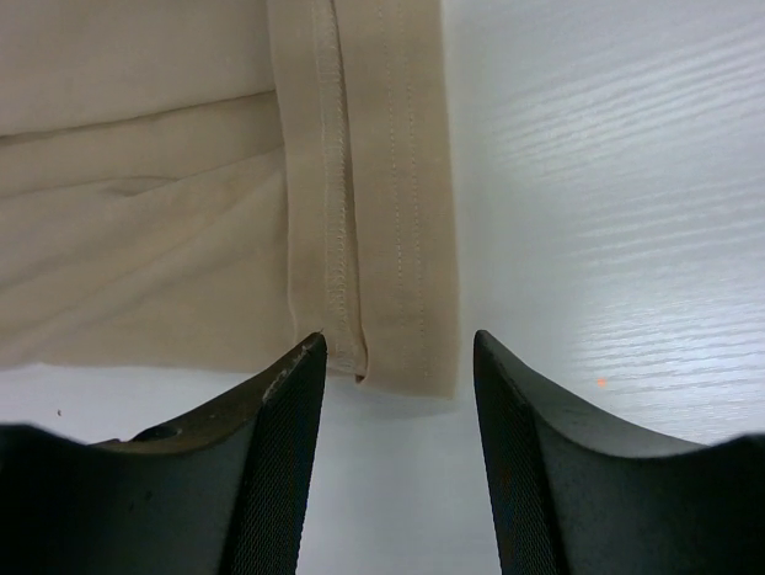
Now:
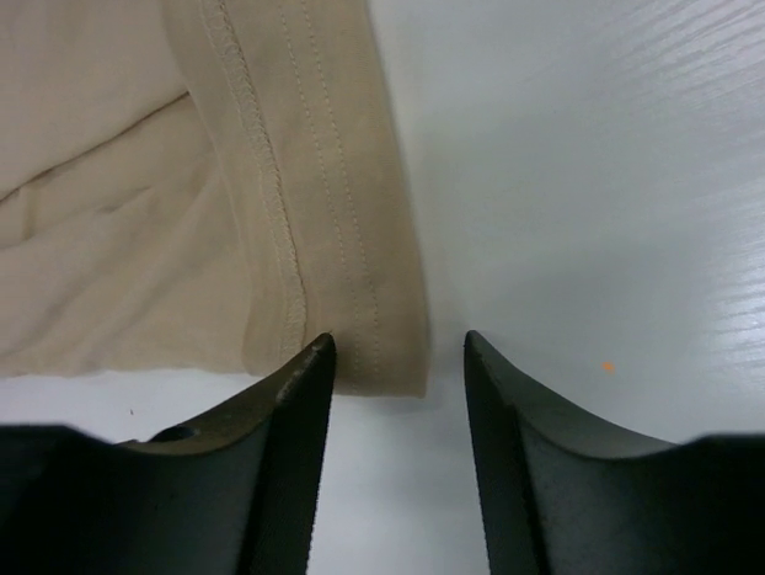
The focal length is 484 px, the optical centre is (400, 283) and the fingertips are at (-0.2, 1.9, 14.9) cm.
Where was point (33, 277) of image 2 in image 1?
out of view
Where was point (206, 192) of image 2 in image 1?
[258, 194]
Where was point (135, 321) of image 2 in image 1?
[121, 311]
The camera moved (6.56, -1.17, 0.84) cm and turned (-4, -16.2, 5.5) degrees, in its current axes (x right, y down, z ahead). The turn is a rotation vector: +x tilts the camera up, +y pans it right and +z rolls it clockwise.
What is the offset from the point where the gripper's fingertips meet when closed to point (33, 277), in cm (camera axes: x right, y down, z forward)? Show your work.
In image 1: out of view, so can't triangulate
Estimated depth ≈ 25.6 cm
Right of the camera ≈ -19.7 cm
Down from the camera ≈ -0.3 cm
Offset = (right, down, depth) - fingertips = (-19.7, -0.3, 25.6) - (-0.2, 1.9, 14.9) = (-19.5, -2.2, 10.7) cm
Between the fingers? no
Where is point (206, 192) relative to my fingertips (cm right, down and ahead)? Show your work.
In image 1: (258, 194)
Lens distortion: small
Without the rotation = (258, 194) rotated by (4, 16.2, -5.5) degrees = (388, 170)
Parallax in x = 388 - 206 = 182 px
Pixels from centre = 388 - 400 = -12 px
Depth = (focal length × move right - pixels from centre × move ahead) / parallax = (484 × 6.56 - (-12) × 0.84) / 182 = (3175.04 - (-10.08)) / 182 = 3185.12 / 182 = 17.5 cm
Right of the camera = (x - centre x) × depth / focal length = (206 - 400) × 17.5 / 484 = -7.0 cm
Down from the camera = (y - centre y) × depth / focal length = (192 - 283) × 17.5 / 484 = -3.3 cm
Offset = (right, down, depth) - fingertips = (-7.0, -3.3, 17.5) - (-0.2, 1.9, 14.9) = (-6.8, -5.2, 2.6) cm
Between the fingers? no
